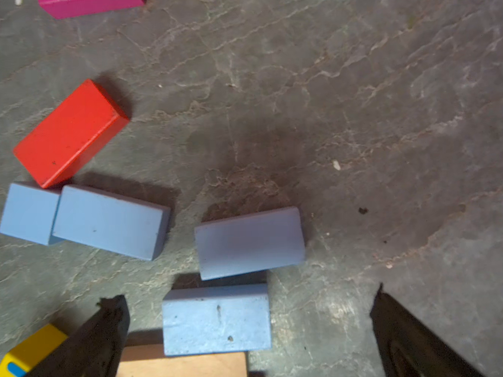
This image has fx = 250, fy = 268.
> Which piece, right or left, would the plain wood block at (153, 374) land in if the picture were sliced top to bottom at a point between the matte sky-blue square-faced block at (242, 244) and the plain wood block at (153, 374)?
left
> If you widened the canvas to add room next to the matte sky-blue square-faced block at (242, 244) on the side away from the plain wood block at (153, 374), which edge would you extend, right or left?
right
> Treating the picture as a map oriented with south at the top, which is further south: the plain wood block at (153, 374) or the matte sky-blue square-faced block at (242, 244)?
the matte sky-blue square-faced block
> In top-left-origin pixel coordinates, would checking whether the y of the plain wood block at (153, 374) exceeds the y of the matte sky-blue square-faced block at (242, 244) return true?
yes
